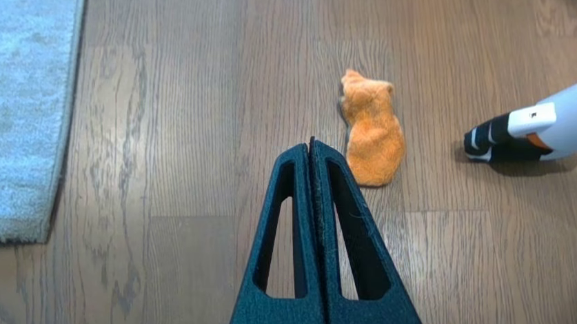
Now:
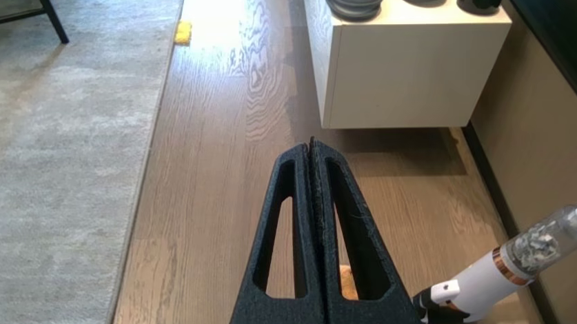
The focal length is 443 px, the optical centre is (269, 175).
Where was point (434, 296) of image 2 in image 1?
[513, 127]
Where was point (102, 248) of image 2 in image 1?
[41, 60]
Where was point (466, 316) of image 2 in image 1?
[547, 152]
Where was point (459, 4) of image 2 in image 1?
out of view
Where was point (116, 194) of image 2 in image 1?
out of view
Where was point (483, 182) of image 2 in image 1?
out of view
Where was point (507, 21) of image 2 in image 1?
out of view
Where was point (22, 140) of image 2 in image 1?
out of view
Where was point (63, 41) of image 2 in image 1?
out of view
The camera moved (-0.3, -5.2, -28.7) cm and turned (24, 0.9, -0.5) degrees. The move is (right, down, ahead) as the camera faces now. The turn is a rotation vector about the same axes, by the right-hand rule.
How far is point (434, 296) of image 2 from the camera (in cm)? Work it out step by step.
In image 1: (513, 127)
Lens distortion: small
Without the rotation = (513, 127) rotated by (-24, -0.9, 0.5) degrees = (514, 319)
Disparity in x = 514 − 434 = 80 px
Pixels from centre = 514 − 269 = 245 px
Depth = (focal length × move right − pixels from centre × move ahead) ÷ disparity = (443 × (-0.3) − 245 × (-28.7)) ÷ 80 = (-132.9 − (-7031.5)) ÷ 80 = 6898.6 ÷ 80 = 86.2 cm
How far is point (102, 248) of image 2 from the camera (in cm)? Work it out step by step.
In image 1: (41, 60)
Lens distortion: small
Without the rotation = (41, 60) rotated by (-24, -0.9, 0.5) degrees = (37, 247)
Disparity in x = 37 − 102 = -65 px
Pixels from centre = 37 − 269 = -232 px
Depth = (focal length × move right − pixels from centre × move ahead) ÷ disparity = (443 × (-0.3) − (-232) × (-28.7)) ÷ (-65) = (-132.9 − 6658.4) ÷ (-65) = -6791.3 ÷ (-65) = 104.5 cm
